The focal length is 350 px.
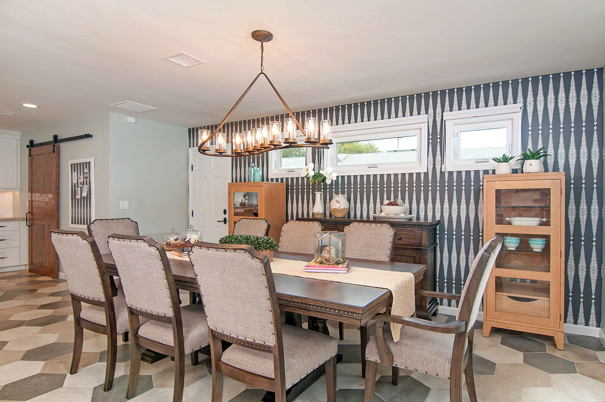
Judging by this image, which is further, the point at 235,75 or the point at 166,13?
the point at 235,75

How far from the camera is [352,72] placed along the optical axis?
3.27m

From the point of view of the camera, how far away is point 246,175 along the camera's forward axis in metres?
5.39

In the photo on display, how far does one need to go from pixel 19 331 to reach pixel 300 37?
3.64 m

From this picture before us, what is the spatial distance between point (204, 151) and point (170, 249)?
852mm

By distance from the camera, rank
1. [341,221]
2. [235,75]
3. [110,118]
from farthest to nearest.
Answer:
1. [110,118]
2. [341,221]
3. [235,75]

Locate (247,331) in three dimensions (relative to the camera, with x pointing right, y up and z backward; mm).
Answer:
(-252, -600, -1638)

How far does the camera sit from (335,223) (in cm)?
402

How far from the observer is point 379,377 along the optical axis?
2.45 m

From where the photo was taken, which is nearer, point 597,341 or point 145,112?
point 597,341

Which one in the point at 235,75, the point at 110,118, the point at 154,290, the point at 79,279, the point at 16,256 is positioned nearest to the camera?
the point at 154,290

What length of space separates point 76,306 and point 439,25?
3114 millimetres

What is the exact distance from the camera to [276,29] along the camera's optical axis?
244cm

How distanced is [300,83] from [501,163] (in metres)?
2.06

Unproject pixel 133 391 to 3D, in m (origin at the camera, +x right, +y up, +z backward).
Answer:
(-1.03, -1.16, -2.16)

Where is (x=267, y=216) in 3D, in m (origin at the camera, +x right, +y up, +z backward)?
(-0.45, -0.20, -4.54)

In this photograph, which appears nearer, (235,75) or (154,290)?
(154,290)

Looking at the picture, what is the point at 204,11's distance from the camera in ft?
7.22

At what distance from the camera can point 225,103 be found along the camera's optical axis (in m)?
4.30

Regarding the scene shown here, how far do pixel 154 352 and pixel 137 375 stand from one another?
0.58 metres

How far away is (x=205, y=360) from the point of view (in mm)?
2689

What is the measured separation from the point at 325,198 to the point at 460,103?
1.92 metres

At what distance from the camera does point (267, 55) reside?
2.88 meters
